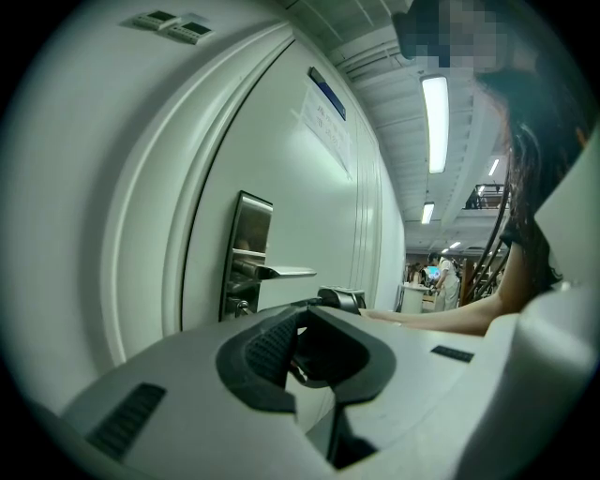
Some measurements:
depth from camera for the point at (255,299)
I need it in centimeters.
~23.8 centimeters
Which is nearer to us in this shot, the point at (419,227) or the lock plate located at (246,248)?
the lock plate located at (246,248)
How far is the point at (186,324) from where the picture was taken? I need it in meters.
~0.157 meters
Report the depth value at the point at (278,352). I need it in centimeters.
~7.8 centimeters
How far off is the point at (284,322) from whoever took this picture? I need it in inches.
~3.3 inches
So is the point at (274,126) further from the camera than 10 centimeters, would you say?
yes
